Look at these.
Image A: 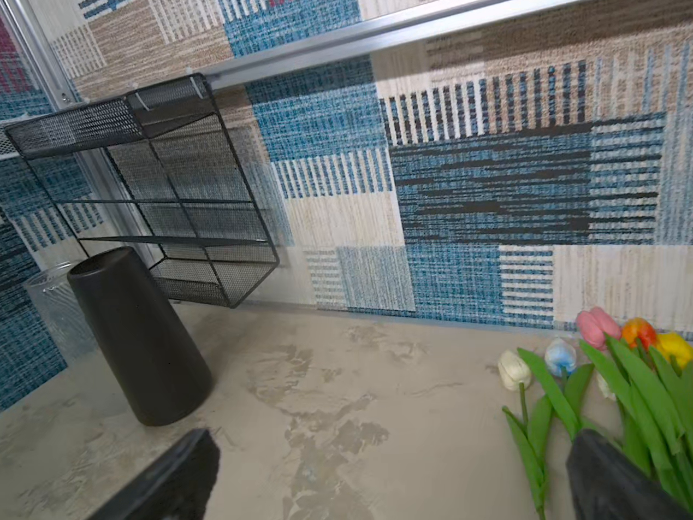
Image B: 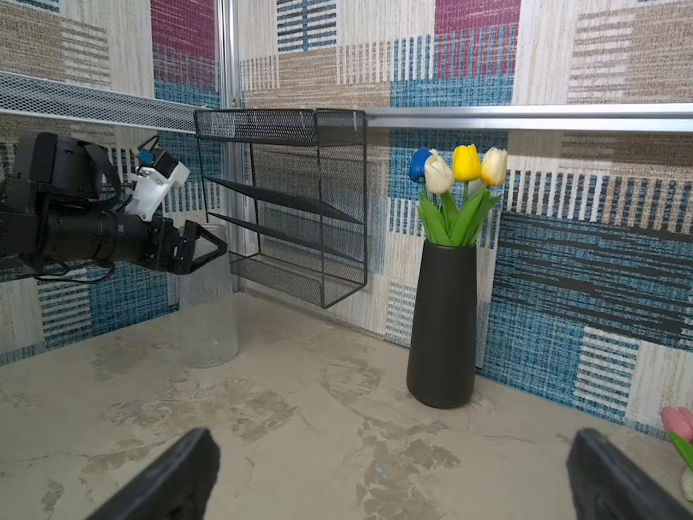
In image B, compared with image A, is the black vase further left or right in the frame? Right.
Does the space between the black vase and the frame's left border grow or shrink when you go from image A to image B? Grow.
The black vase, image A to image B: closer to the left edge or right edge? Right edge.
